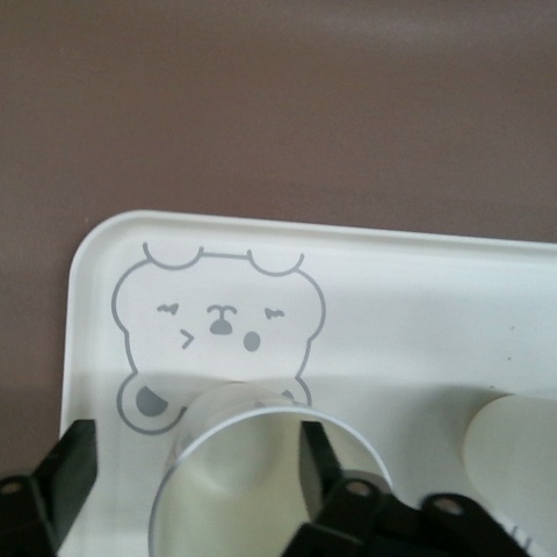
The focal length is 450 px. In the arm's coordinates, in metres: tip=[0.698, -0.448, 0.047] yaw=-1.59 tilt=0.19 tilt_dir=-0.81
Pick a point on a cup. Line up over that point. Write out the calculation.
Cup: at (527, 446)
Spot straight below the gripper: (192, 434)
Gap right in the image ≈ 0.145 m
Gap up in the image ≈ -0.010 m
Image right, in the arm's axes = (cos(yaw), sin(yaw)) = (cos(-1.59), sin(-1.59)) = (-0.019, -1.000)
Image up, in the arm's axes = (-sin(yaw), cos(yaw)) = (1.000, -0.019)
Move = gap right * image right + gap up * image up = 0.145 * (-0.019, -1.000) + (-0.010) * (1.000, -0.019) = (-0.013, -0.145) m
Goal = tip + move = (0.698, -0.448) + (-0.013, -0.145) = (0.685, -0.593) m
Distance to move = sqrt((-0.013)^2 + (-0.145)^2) = 0.146 m
Lined up before the move (within 0.02 m)? 0.146 >= 0.02, so no
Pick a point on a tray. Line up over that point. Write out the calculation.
Tray: at (396, 331)
Spot straight below the gripper: (192, 434)
Gap right in the image ≈ 0.105 m
Gap up in the image ≈ 0.039 m
Image right, in the arm's axes = (cos(yaw), sin(yaw)) = (cos(-1.59), sin(-1.59)) = (-0.019, -1.000)
Image up, in the arm's axes = (-sin(yaw), cos(yaw)) = (1.000, -0.019)
Move = gap right * image right + gap up * image up = 0.105 * (-0.019, -1.000) + 0.039 * (1.000, -0.019) = (0.037, -0.106) m
Goal = tip + move = (0.698, -0.448) + (0.037, -0.106) = (0.735, -0.554) m
Distance to move = sqrt(0.037^2 + (-0.106)^2) = 0.112 m
Lined up before the move (within 0.02 m)? 0.112 >= 0.02, so no
